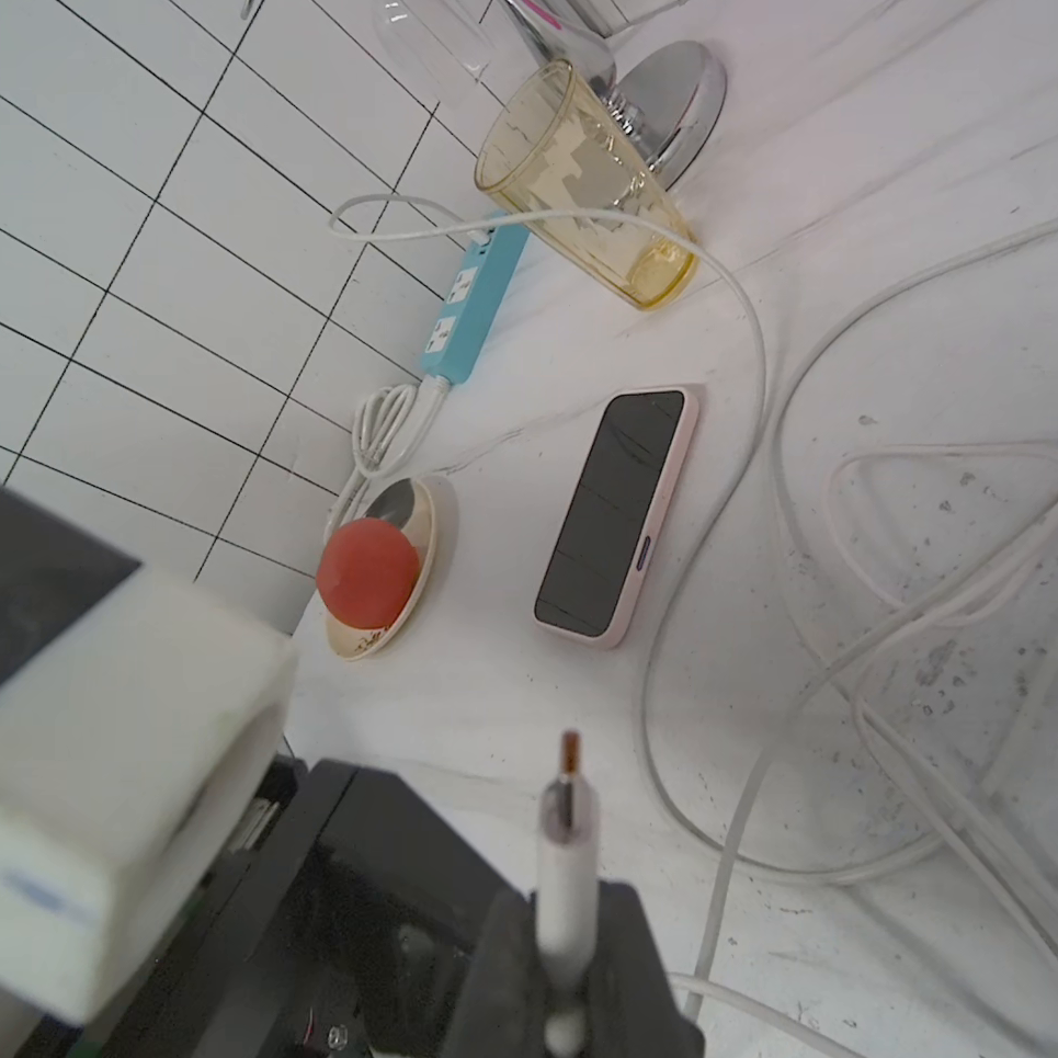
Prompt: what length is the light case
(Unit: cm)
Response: 15.1cm.

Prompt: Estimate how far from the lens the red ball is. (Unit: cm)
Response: 56.3cm.

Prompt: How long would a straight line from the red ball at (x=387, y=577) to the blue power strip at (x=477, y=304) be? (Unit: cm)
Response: 25.9cm.

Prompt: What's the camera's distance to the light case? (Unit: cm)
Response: 43.8cm.

